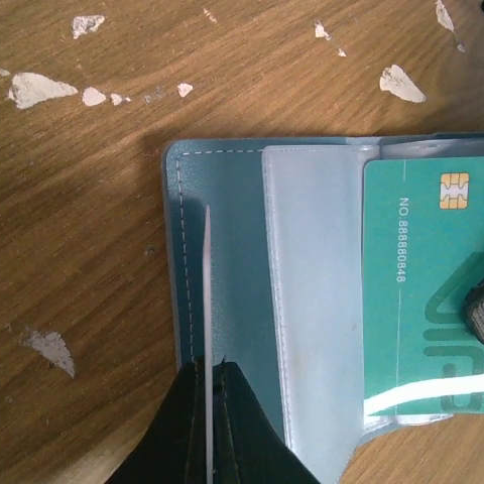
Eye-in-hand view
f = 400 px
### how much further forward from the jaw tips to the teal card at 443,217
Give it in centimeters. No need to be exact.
To be level with the teal card at 443,217, the gripper must still advance 4 centimeters.

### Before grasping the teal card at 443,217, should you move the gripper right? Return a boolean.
True

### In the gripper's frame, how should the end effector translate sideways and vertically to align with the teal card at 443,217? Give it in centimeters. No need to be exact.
To center the teal card at 443,217 on the tool axis, the gripper moves 7 centimeters right and 3 centimeters up.

